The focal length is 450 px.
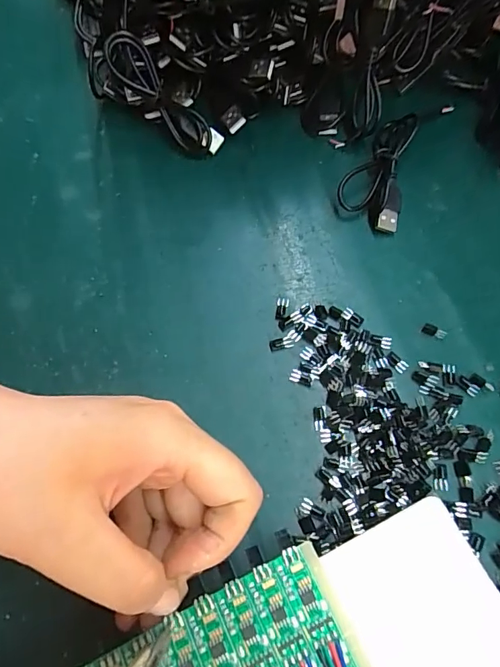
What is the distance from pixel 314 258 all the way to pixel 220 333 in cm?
7.2

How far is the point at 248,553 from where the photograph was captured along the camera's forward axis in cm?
17.2

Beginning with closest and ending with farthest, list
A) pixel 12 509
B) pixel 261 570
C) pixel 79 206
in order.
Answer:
pixel 12 509 → pixel 261 570 → pixel 79 206

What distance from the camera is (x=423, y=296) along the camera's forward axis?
0.25 meters

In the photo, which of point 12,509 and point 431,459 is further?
point 431,459

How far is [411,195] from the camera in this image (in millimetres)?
274

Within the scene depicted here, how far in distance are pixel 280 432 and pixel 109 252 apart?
0.14 m

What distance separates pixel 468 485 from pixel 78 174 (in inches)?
11.17

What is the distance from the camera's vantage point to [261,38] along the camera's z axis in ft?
0.94

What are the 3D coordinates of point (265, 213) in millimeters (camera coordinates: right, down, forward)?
(10, -74, 278)

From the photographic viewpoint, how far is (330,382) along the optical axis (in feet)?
0.76

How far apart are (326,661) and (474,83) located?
343mm

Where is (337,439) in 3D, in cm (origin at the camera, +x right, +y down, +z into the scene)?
(4.3, 5.2, 22.1)

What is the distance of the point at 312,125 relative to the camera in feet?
0.99

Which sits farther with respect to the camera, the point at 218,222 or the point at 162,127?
the point at 162,127

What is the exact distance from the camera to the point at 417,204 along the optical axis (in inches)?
10.80

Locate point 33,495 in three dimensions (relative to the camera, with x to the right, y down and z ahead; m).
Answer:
(-0.064, 0.048, 0.134)

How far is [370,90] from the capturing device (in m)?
0.28

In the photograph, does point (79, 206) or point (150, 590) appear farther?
point (79, 206)

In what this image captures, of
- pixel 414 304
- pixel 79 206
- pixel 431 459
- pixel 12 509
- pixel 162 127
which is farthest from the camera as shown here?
pixel 162 127

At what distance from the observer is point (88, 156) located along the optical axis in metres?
0.29

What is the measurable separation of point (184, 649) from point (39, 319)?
0.17 m

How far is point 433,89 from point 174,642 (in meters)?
0.35
